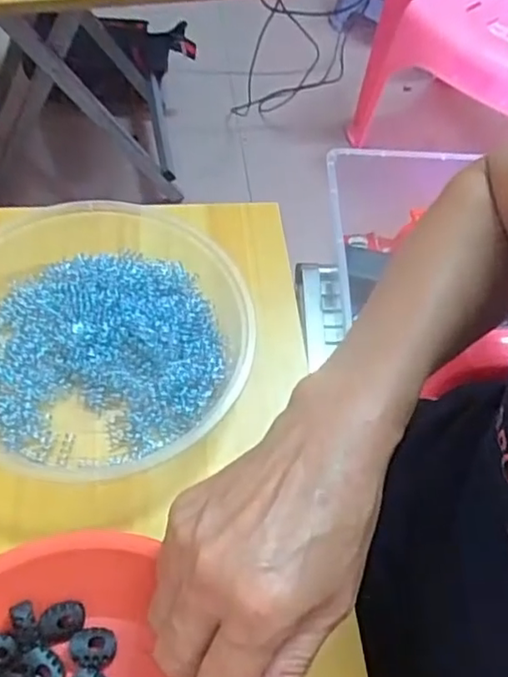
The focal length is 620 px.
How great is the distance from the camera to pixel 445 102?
53.77 inches

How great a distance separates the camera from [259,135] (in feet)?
4.16

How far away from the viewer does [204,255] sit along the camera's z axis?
40.2 cm

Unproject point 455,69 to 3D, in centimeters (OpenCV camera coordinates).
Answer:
(31.3, -41.7, 96.5)

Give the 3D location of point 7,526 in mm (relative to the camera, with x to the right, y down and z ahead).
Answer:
(-134, 102, 339)

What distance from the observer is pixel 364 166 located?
2.548ft

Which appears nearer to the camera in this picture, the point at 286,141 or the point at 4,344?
the point at 4,344

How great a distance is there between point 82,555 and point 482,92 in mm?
927

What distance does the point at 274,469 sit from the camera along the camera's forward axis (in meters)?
0.27

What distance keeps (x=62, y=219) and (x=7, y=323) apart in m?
0.08

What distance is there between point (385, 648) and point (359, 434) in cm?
18.0

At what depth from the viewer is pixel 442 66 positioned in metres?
0.97

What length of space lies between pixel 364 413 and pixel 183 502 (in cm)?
8.9

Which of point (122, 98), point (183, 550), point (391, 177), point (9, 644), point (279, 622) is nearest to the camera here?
point (279, 622)

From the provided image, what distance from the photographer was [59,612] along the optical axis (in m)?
0.31

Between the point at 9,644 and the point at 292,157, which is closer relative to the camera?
the point at 9,644

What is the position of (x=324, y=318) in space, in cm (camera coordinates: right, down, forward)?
(9.2, -2.7, 81.7)

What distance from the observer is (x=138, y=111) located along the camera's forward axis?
50.12 inches

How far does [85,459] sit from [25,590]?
76 mm

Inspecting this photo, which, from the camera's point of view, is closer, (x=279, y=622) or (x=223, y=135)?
(x=279, y=622)

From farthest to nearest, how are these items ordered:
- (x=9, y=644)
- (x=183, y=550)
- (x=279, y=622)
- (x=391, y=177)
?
(x=391, y=177), (x=9, y=644), (x=183, y=550), (x=279, y=622)

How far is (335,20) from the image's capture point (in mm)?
1375

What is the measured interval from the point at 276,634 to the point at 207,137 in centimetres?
112.8
